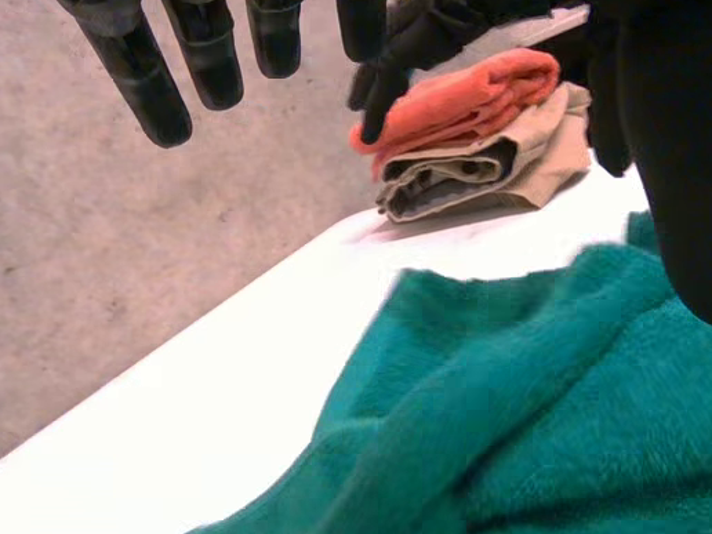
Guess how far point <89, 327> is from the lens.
roughly 65.7 centimetres
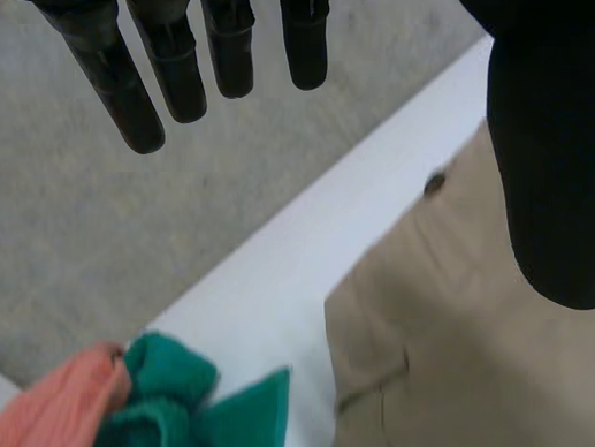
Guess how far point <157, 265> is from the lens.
roughly 63.0 centimetres
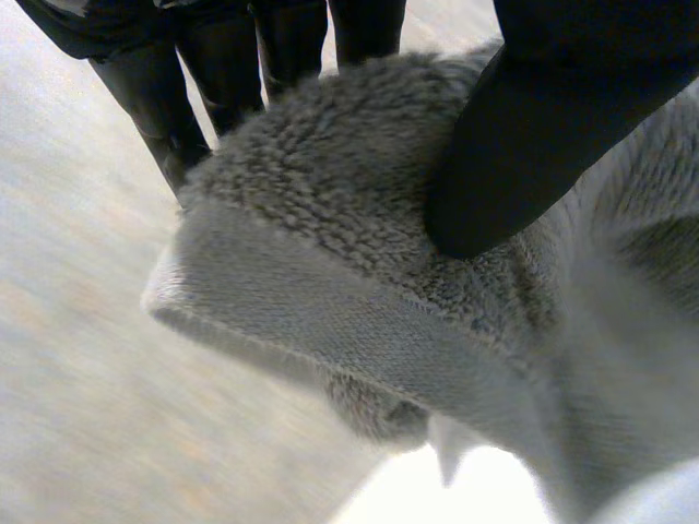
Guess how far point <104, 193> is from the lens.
roughly 49.8 centimetres
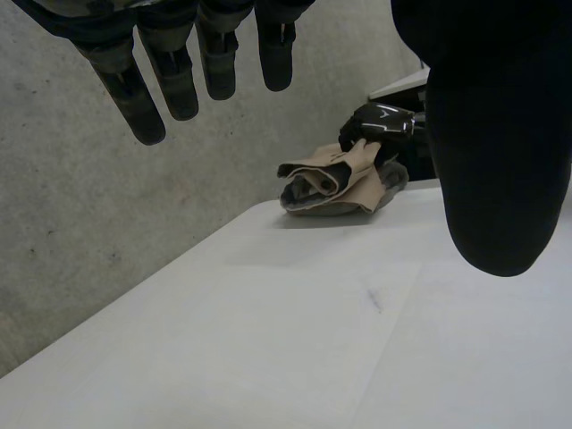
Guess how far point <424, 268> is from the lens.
roughly 43.9 centimetres
